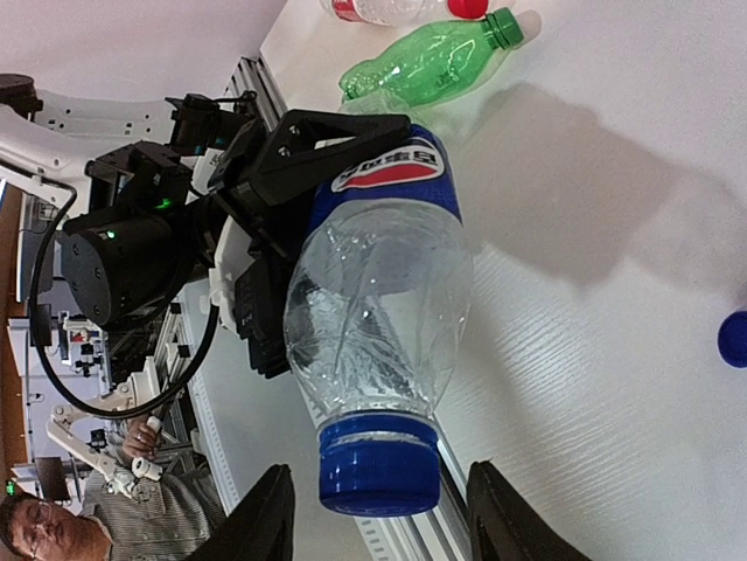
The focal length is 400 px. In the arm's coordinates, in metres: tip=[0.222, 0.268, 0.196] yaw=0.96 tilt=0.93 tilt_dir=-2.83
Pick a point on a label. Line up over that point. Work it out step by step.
Label: pixel (413, 172)
Spot straight below the gripper: (380, 484)
Gap right in the picture ≈ -0.029 m (measured parallel to the ground, though from here the point appears right of the landing spot)
Gap up in the picture ≈ 0.098 m
Picture right, in the arm's axes = (cos(yaw), sin(yaw)) = (cos(0.96), sin(0.96)) = (0.574, 0.819)
Picture up, in the arm's axes = (-sin(yaw), cos(yaw)) = (-0.819, 0.574)
Move = gap right · picture right + gap up · picture up = -0.029 · (0.574, 0.819) + 0.098 · (-0.819, 0.574) = (-0.097, 0.033) m
Target = tip + move = (0.222, 0.268) + (-0.097, 0.033) = (0.125, 0.301) m
Distance to move = √((-0.097)² + 0.033²) = 0.102 m
Lined up to begin with (within 0.02 m)? 0.102 ≥ 0.02, so no
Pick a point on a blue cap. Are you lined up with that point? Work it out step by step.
Blue cap: pixel (379, 472)
Spot straight below the gripper: (380, 484)
Gap right in the picture ≈ 0.010 m
Gap up in the picture ≈ 0.010 m
Picture right, in the arm's axes = (cos(yaw), sin(yaw)) = (cos(0.96), sin(0.96)) = (0.574, 0.819)
Picture up, in the arm's axes = (-sin(yaw), cos(yaw)) = (-0.819, 0.574)
Move = gap right · picture right + gap up · picture up = 0.010 · (0.574, 0.819) + 0.010 · (-0.819, 0.574) = (-0.002, 0.014) m
Target = tip + move = (0.222, 0.268) + (-0.002, 0.014) = (0.220, 0.282) m
Distance to move = √((-0.002)² + 0.014²) = 0.014 m
Lined up (within 0.02 m)? 0.014 < 0.02, so yes
